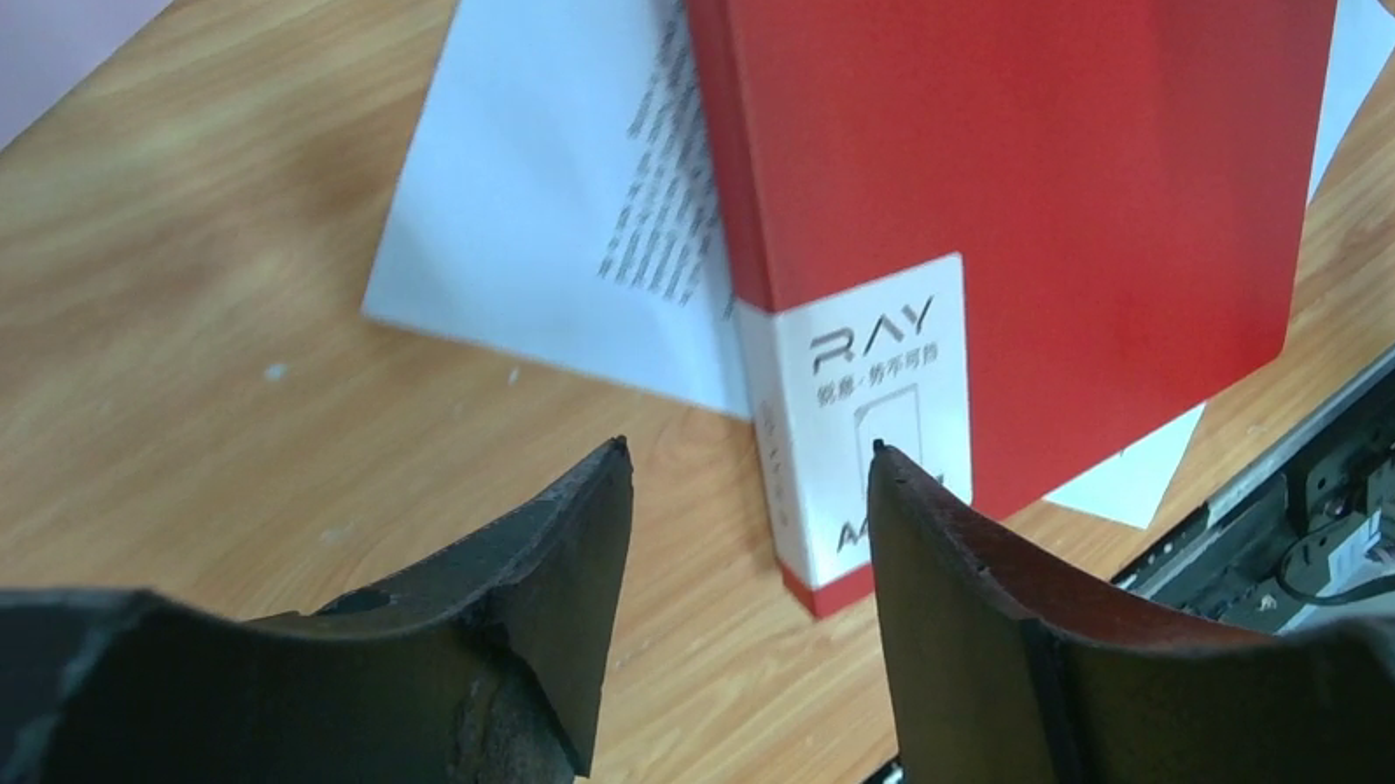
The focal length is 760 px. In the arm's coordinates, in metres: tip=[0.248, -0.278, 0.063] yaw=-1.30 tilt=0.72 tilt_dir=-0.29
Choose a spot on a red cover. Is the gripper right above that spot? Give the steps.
Red cover: at (1028, 109)
Where the gripper would land: (664, 385)
Error right in the picture ≈ 0.095 m
Error up in the picture ≈ 0.069 m
Picture right, in the arm's axes = (cos(yaw), sin(yaw)) = (cos(-1.30), sin(-1.30)) = (0.267, -0.964)
Picture up, in the arm's axes = (-sin(yaw), cos(yaw)) = (0.964, 0.267)
Move = error right × picture right + error up × picture up = 0.095 × (0.267, -0.964) + 0.069 × (0.964, 0.267) = (0.092, -0.073) m
Goal = tip + move = (0.248, -0.278) + (0.092, -0.073) = (0.340, -0.351) m
Length of the move = √(0.092² + (-0.073)²) = 0.117 m
Lined up (within 0.02 m)? 0.117 ≥ 0.02, so no
